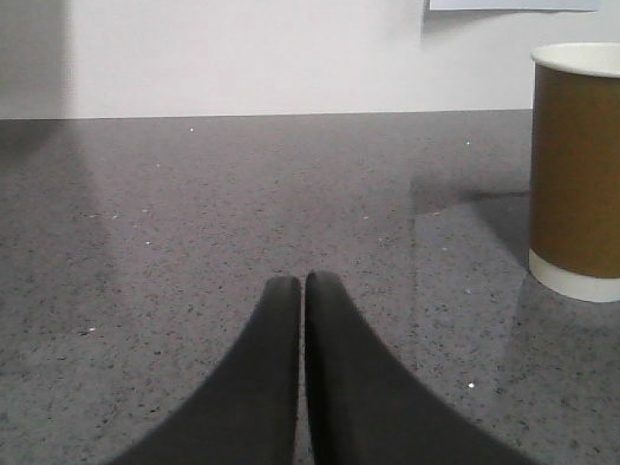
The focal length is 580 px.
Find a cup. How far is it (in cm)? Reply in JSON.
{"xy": [612, 102], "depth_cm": 27.6}
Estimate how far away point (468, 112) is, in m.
0.635
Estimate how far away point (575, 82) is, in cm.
28.6
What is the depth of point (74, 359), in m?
0.260
